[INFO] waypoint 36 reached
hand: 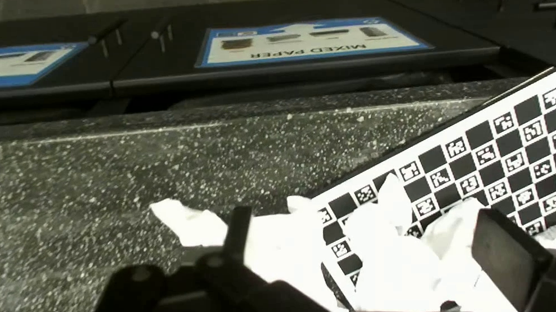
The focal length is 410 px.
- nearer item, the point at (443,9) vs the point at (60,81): the point at (60,81)
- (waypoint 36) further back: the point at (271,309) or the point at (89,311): the point at (89,311)
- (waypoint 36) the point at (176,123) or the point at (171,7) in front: the point at (176,123)
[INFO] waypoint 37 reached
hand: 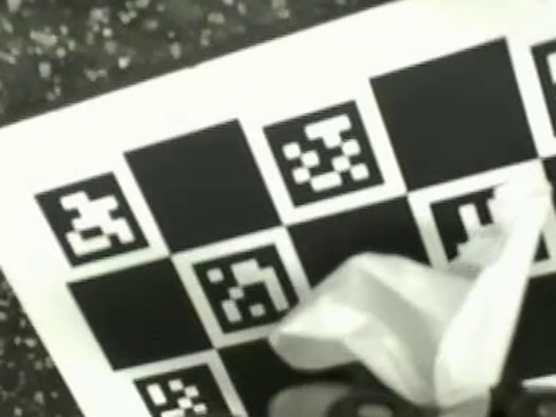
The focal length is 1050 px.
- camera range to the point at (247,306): 17.4 cm
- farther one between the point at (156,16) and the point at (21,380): the point at (21,380)
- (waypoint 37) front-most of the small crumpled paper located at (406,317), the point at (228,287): the small crumpled paper located at (406,317)
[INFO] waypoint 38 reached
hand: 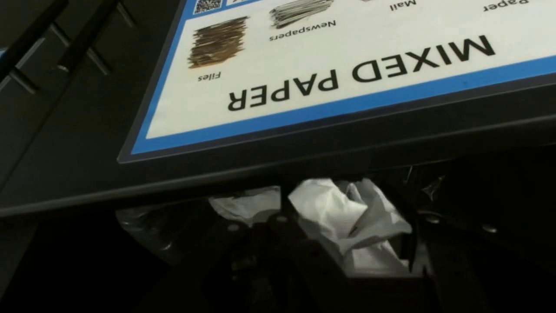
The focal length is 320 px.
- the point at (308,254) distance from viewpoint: 9.6 cm
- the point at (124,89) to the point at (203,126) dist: 10.2 cm
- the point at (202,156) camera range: 18.7 cm
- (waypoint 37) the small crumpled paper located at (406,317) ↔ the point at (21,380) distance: 8.3 cm
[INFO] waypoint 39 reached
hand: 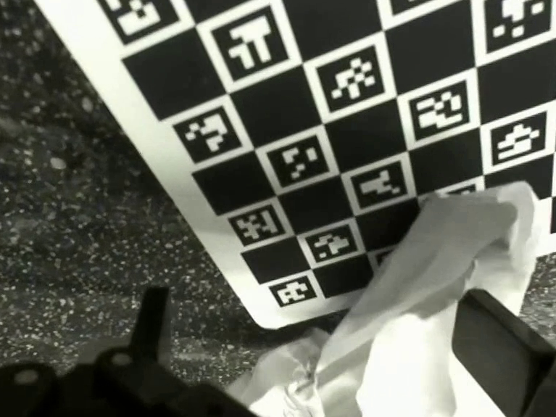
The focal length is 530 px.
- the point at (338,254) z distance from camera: 18.9 cm
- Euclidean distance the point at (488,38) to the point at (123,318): 17.2 cm
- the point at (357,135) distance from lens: 15.1 cm
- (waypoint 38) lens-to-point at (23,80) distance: 28.6 cm
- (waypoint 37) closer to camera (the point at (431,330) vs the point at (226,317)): the point at (431,330)
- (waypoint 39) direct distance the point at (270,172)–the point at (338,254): 4.7 cm
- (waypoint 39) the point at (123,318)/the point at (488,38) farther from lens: the point at (123,318)
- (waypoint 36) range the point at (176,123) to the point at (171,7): 83.7 cm
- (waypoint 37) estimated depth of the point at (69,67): 15.9 cm
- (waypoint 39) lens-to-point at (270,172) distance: 15.8 cm
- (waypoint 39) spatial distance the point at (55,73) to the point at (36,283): 9.8 cm
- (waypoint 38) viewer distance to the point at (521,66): 16.3 cm
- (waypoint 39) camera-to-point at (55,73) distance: 13.7 cm
